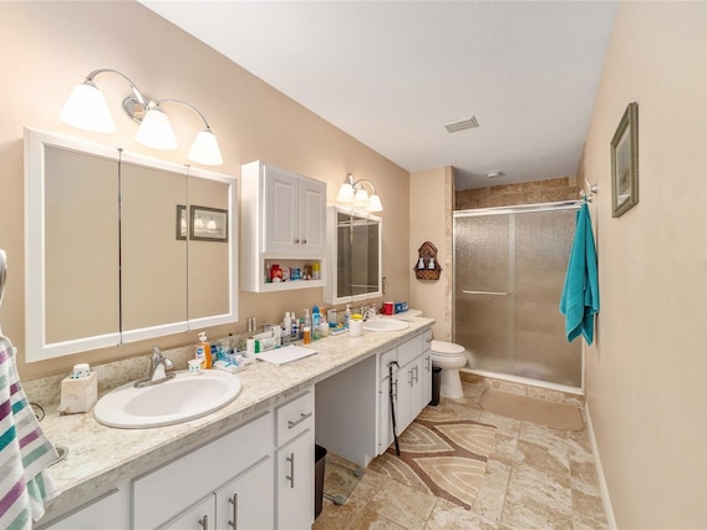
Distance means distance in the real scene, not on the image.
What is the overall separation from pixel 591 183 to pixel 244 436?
271cm

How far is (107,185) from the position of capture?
1.26 meters

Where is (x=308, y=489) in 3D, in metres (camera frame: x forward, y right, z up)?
(1.45, -0.21, -1.03)

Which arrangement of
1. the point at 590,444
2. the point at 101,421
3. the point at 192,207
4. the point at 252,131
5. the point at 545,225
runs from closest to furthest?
the point at 101,421
the point at 192,207
the point at 252,131
the point at 590,444
the point at 545,225

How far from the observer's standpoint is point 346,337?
7.16 ft

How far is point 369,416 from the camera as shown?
2034 millimetres

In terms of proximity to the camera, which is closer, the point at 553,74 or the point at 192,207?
the point at 192,207

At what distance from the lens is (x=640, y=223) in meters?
1.11

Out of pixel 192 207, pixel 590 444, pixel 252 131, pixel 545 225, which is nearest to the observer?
pixel 192 207

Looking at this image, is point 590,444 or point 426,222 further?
point 426,222

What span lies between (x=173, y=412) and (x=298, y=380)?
20.6 inches

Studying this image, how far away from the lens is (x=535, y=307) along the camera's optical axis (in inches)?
132

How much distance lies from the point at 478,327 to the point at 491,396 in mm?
722

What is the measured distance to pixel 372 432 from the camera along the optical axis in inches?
79.7

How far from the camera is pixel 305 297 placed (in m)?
2.27

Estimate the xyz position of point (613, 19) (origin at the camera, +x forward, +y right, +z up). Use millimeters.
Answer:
(1445, 1165, 1104)

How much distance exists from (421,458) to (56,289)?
2253 mm

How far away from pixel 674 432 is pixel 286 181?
1.86 metres

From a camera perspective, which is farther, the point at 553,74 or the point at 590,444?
the point at 590,444

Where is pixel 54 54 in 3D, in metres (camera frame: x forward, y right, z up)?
(1.15, -1.10, 0.78)

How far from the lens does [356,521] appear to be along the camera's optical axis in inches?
65.3

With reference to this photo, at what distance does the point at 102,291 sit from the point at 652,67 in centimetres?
205

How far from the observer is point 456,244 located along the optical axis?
3671 mm
